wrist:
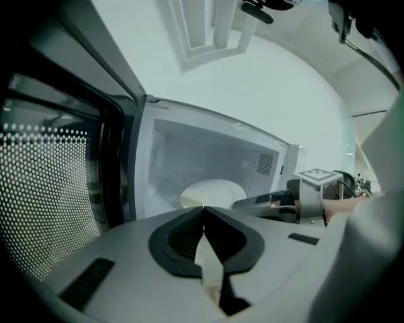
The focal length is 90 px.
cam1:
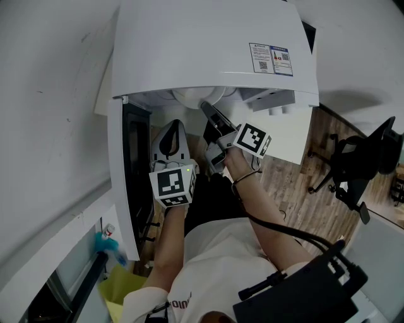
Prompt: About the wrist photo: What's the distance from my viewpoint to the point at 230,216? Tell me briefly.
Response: Close to 79 mm.

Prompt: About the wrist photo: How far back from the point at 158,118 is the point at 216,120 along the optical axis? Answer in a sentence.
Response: It's 22 mm deeper.

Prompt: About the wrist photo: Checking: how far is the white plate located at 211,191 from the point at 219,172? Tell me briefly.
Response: Just about 285 mm.

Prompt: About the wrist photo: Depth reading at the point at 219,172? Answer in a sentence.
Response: I'd say 452 mm.

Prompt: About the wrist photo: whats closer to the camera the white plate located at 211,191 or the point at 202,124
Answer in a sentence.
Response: The point at 202,124 is nearer.

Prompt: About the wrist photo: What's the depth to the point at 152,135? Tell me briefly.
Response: About 130 mm from the camera.

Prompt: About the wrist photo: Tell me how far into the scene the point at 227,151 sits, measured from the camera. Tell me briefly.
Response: 445 mm or so.

